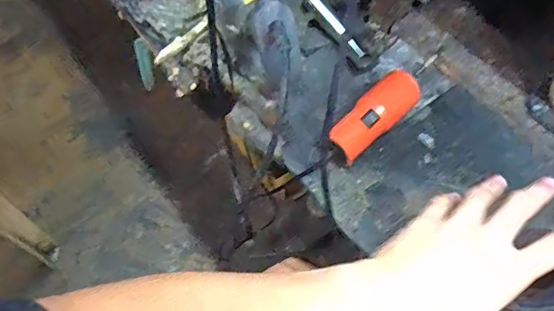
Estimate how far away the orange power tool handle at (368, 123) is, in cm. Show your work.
Opposite edges: (337, 147), (414, 78)
Physical size ≈ 11.2 cm
Size in pixels = sqrt((414 - 337)^2 + (147 - 78)^2) = 103 px
Focal length ≈ 510 px
Distance = focal length * physical size / size in pixels = 510 * 11.2 / 103 = 55.5 cm
